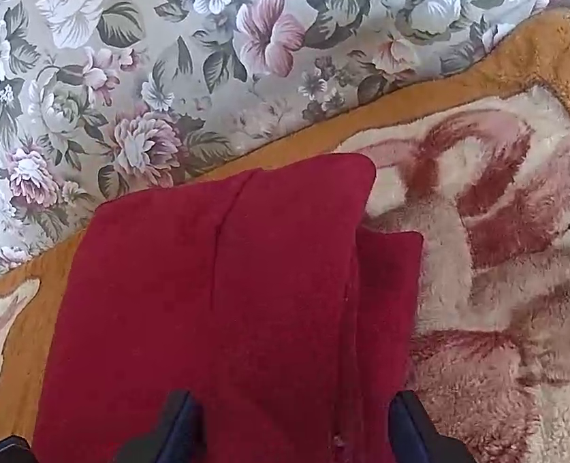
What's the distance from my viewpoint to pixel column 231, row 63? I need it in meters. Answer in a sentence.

The depth is 0.326 m.

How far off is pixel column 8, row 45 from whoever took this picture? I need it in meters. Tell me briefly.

Approximately 0.353 m.

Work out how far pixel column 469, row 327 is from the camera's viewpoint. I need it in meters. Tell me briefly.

Roughly 0.163 m from the viewpoint.

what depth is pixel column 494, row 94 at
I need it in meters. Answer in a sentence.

It's roughly 0.257 m from the lens.

